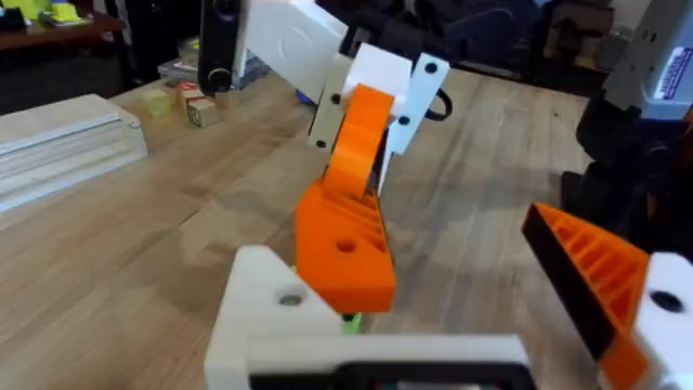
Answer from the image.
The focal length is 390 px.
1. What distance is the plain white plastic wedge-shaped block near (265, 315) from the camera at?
10.0 cm
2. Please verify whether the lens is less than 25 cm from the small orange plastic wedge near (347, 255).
yes
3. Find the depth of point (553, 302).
37.5 cm
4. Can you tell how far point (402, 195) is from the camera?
49.6 cm
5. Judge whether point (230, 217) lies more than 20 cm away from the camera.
yes
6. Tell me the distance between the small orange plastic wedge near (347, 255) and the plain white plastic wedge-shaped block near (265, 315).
5.2 cm
